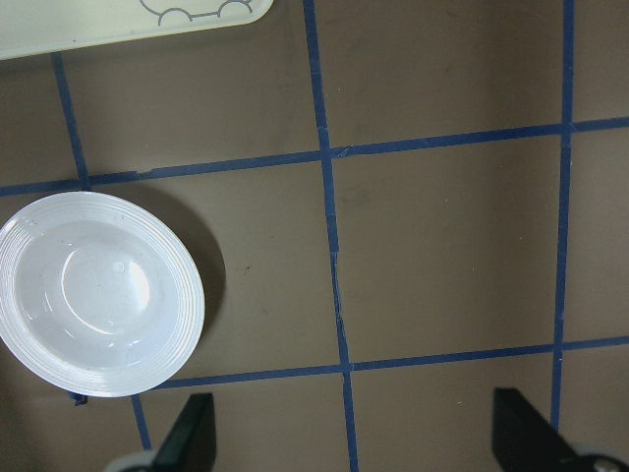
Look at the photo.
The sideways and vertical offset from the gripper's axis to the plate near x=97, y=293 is 24.8 centimeters to the left and 3.4 centimeters down.
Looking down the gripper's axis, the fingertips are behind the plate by 32.5 centimeters.
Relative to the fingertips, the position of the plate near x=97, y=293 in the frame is higher.
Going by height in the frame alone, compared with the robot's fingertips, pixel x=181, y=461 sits lower.
